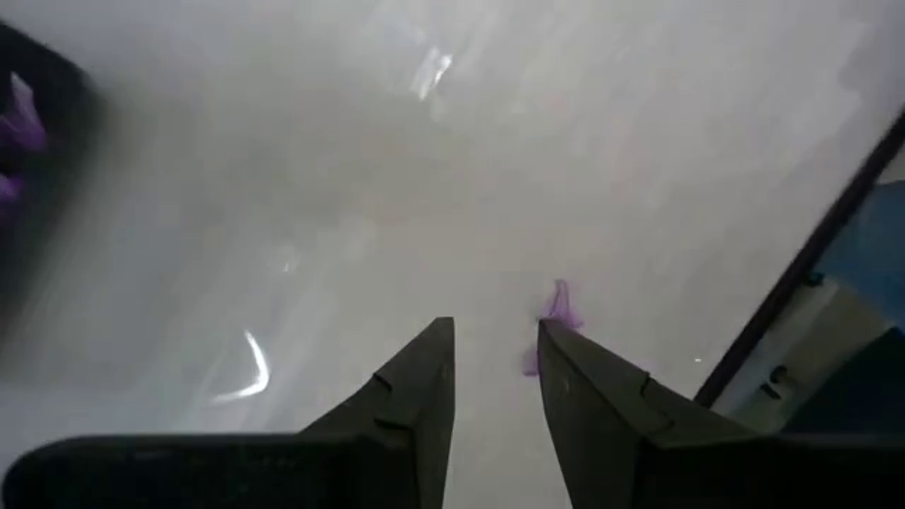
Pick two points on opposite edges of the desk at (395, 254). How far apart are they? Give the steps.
Actual size ≈ 36.5 cm
Edge pixels: (16, 254), (793, 254)
Size in the image = 793 - 16 = 777 px
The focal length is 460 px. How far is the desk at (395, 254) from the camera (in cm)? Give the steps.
Depth = focal length · actual size / size in the image = 460 · 36.5 / 777 = 21.6 cm
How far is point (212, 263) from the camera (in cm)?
18.7
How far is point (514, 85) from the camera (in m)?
0.19
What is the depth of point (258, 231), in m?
0.19
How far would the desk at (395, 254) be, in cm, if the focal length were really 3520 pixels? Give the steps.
Depth = focal length · actual size / size in the image = 3520 · 36.5 / 777 = 165.4 cm
